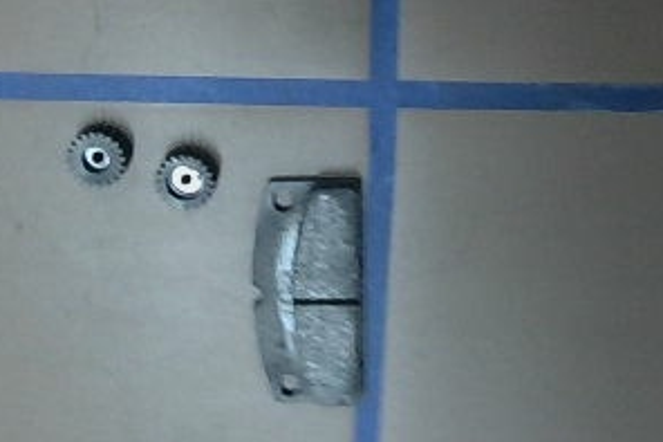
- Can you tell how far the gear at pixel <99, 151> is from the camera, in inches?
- I'd say 14.7 in.
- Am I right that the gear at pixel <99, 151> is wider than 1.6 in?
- No
